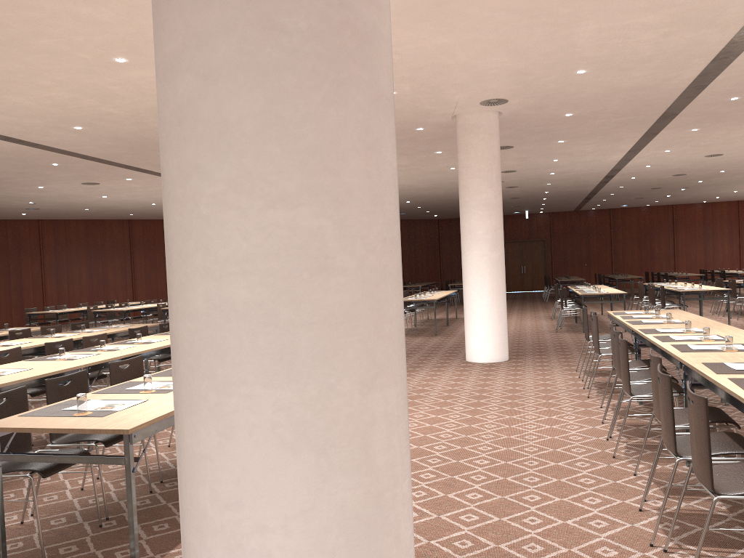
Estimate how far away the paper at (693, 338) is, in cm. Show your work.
Endpoints: (670, 337), (723, 337)
Real size ~ 47.5 cm
Apparent size = 723 - 670 = 53 px
Focal length ~ 640 px
Distance = focal length * real size / apparent size = 640 * 47.5 / 53 = 573.6 cm
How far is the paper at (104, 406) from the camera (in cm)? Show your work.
Endpoints: (62, 409), (145, 400)
Real size ~ 51.2 cm
Apparent size = sqrt((145 - 62)**2 + (409 - 400)**2) = 83 px
Distance = focal length * real size / apparent size = 640 * 51.2 / 83 = 394.8 cm
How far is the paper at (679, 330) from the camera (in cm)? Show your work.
Endpoints: (656, 330), (702, 330)
Real size ~ 46.5 cm
Apparent size = 702 - 656 = 46 px
Distance = focal length * real size / apparent size = 640 * 46.5 / 46 = 647.0 cm
